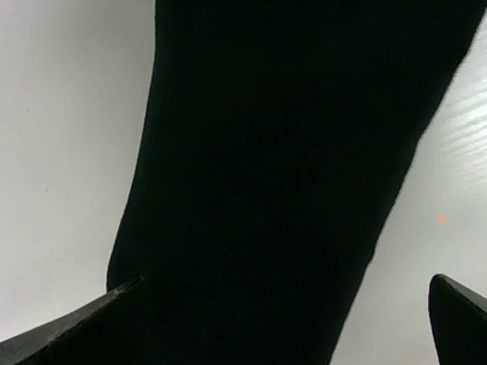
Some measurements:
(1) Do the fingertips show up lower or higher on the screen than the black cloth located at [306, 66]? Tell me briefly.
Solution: In the photo, the fingertips appear lower than the black cloth located at [306, 66].
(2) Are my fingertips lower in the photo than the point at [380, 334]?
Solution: No.
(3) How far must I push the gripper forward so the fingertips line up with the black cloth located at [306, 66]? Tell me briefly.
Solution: 2.8 in ahead.
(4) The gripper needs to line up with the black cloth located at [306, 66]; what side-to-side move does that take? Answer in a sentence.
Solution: That's 0.3 in right.
